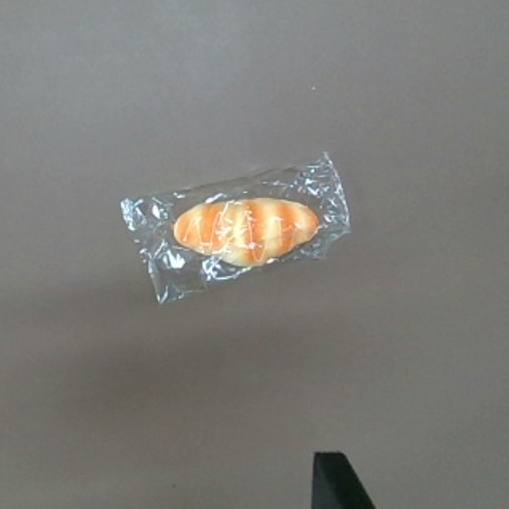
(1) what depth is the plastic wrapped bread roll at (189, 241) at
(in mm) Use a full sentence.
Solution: The z-distance from the camera to the plastic wrapped bread roll at (189, 241) is 592mm.
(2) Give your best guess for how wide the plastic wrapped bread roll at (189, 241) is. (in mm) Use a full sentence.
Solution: The true width of the plastic wrapped bread roll at (189, 241) is 92mm.
